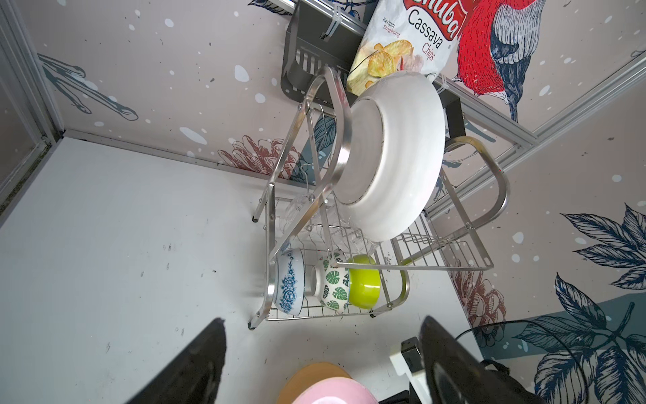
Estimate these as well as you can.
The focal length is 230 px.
toward the round white plate at (384,187), the camera-relative depth direction for the lime-green small bowl at (364,278): closer
For the lime-green small bowl at (364,278) versus the round white plate at (384,187) in the camera frame, the vertical direction is down.
Looking at the image, the blue-floral small bowl at (290,288) is positioned relative to the round white plate at (384,187) in this vertical direction: down.
